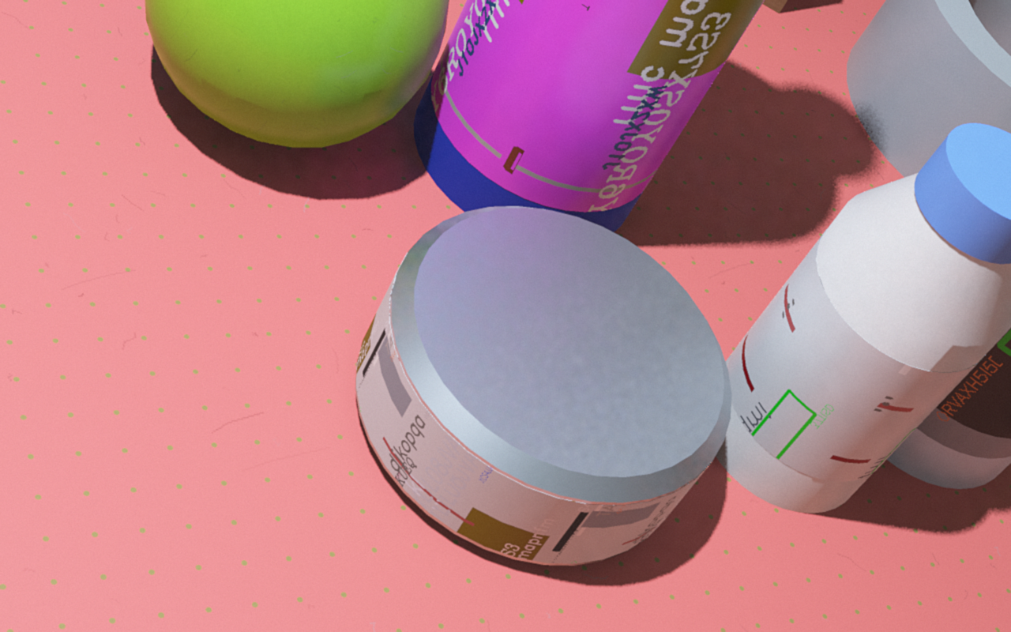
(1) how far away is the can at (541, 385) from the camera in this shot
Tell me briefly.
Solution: The camera is separated from the can at (541, 385) by 0.370m.
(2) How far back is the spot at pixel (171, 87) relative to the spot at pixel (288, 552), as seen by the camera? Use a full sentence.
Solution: With the spot at pixel (288, 552) set to zero depth, the spot at pixel (171, 87) sits at 0.075m.
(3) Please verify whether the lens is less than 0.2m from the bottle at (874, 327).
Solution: No
